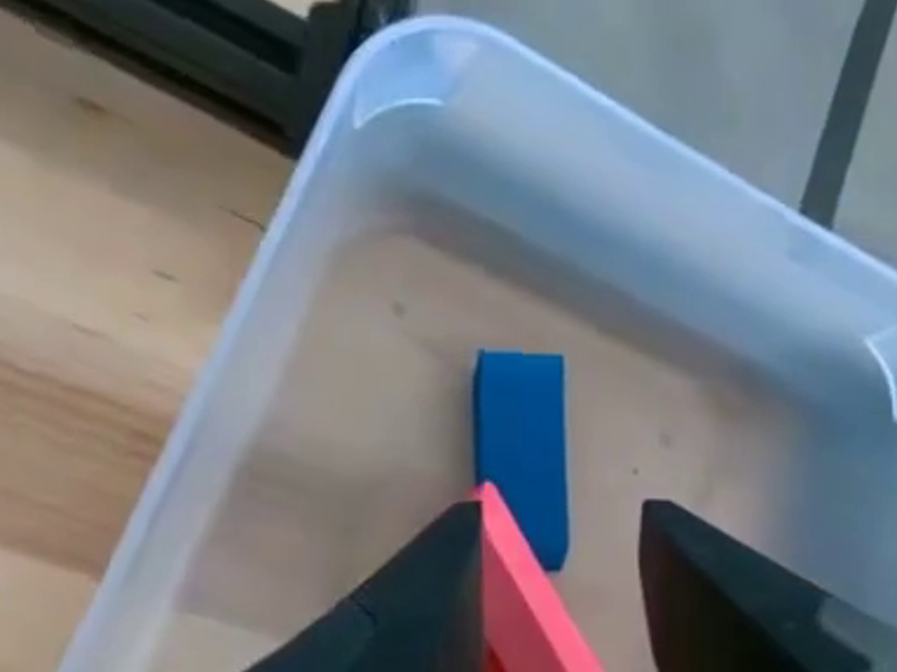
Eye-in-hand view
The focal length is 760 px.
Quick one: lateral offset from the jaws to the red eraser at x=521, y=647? Left by 7mm
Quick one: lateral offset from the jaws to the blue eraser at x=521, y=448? Left by 6mm
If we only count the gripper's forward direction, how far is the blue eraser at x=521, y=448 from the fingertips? 55mm
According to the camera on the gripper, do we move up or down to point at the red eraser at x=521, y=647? Down
